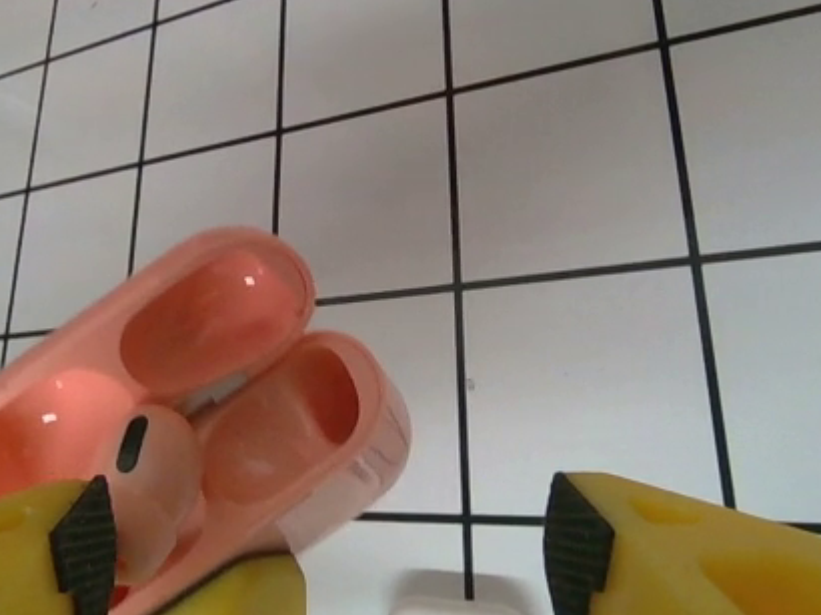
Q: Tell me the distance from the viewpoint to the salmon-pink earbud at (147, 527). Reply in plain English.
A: Approximately 0.101 m.
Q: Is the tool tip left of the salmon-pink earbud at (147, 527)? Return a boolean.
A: false
